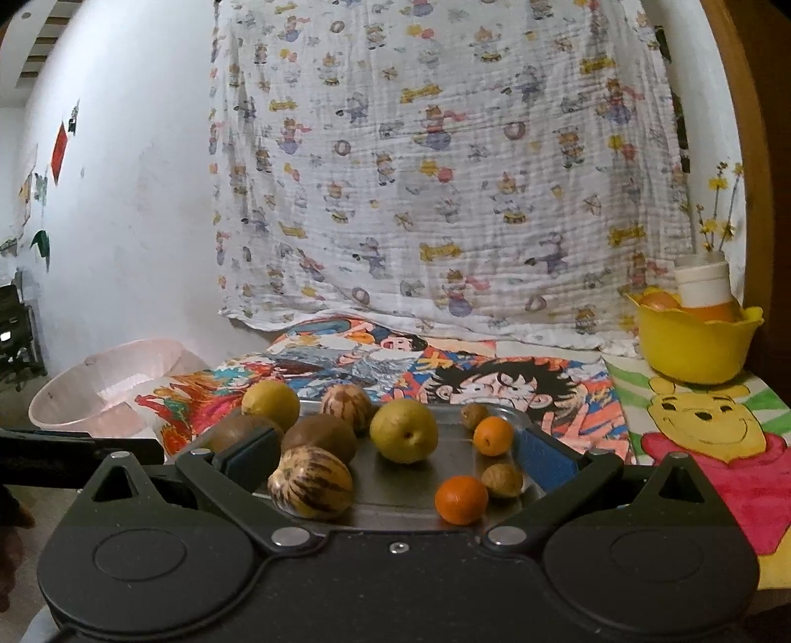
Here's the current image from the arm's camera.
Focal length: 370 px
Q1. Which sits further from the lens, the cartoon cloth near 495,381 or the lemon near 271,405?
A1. the cartoon cloth

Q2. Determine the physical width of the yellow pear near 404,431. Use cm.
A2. 5 cm

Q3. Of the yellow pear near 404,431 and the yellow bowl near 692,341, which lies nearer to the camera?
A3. the yellow pear

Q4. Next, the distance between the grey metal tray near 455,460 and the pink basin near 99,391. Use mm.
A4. 1267 mm

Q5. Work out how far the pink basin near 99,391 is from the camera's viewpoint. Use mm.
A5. 953 mm

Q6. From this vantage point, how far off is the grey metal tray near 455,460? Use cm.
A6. 30 cm

